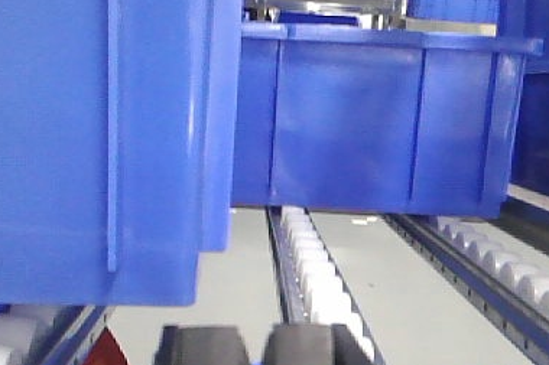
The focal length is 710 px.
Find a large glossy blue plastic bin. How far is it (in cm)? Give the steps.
Pixel: (385, 121)
Endpoints: (379, 210), (391, 32)
Size in pixels = sqrt((391 - 379)^2 + (210 - 32)^2) = 178 px
True size: about 16.7 cm
Depth = focal length * true size / size in pixels = 710 * 16.7 / 178 = 66.6 cm
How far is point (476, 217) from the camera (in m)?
0.680
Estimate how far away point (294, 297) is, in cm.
49.2
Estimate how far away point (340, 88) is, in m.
0.658
